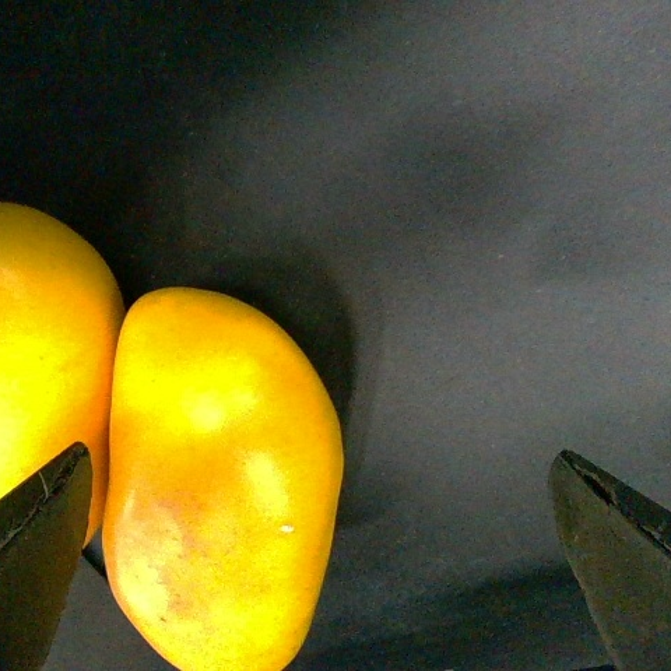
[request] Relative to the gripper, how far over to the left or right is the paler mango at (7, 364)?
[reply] Left: 6.8 cm
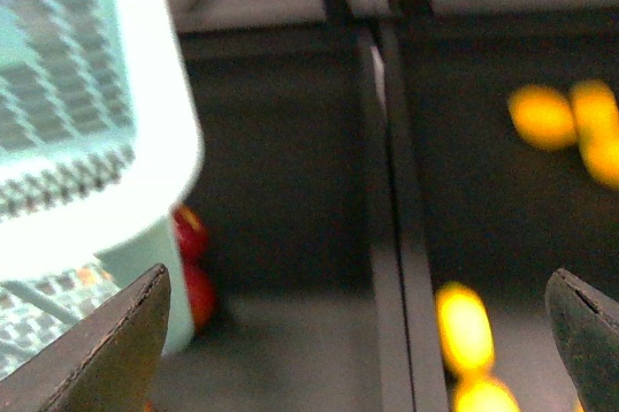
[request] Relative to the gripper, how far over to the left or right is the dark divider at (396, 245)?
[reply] Right: 7.8 cm
